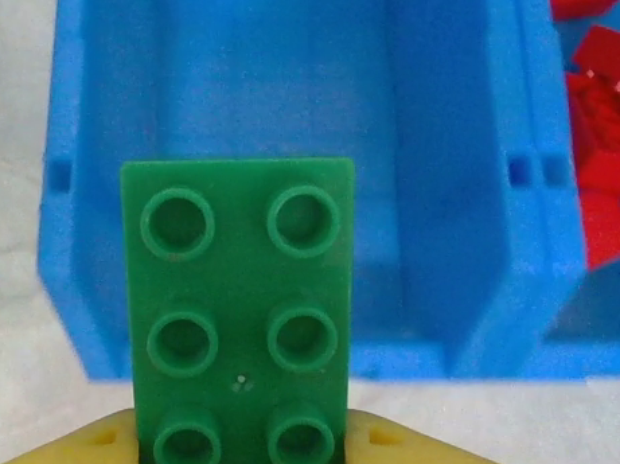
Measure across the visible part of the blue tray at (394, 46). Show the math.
Actual size ≈ 16.2 cm
Edge pixels: (47, 149), (569, 149)
Size in pixels = 569 - 47 = 522 px
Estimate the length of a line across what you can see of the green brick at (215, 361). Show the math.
Actual size ≈ 3.1 cm
Edge pixels: (133, 361), (347, 361)
Size in pixels = 347 - 133 = 214 px
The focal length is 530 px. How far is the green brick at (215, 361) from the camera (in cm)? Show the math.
Depth = focal length · actual size / size in pixels = 530 · 3.1 / 214 = 7.7 cm
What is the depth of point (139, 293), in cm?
7.4
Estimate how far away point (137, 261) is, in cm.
7.3
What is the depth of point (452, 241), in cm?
19.7
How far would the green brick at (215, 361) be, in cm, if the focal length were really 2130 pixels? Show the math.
Depth = focal length · actual size / size in pixels = 2130 · 3.1 / 214 = 30.9 cm
